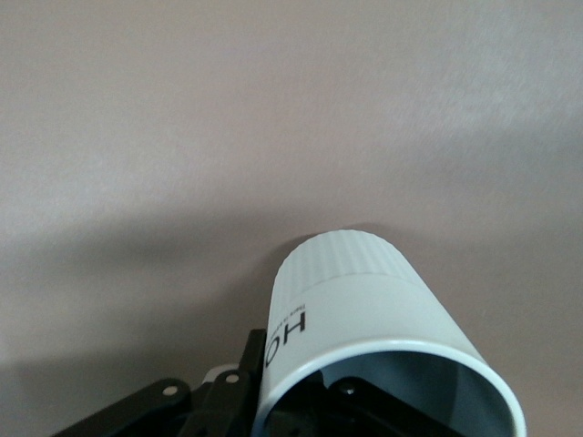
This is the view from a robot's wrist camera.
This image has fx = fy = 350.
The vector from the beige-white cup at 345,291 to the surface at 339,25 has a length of 140 millimeters.
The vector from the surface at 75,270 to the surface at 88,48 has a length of 131 millimeters.
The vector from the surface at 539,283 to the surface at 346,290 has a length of 135 millimeters.
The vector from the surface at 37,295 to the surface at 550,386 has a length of 314 millimeters.
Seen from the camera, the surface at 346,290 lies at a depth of 127 millimeters.
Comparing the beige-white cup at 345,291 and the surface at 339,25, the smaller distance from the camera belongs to the beige-white cup at 345,291.
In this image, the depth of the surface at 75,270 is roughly 217 millimeters.
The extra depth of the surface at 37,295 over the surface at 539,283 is 30 millimeters.
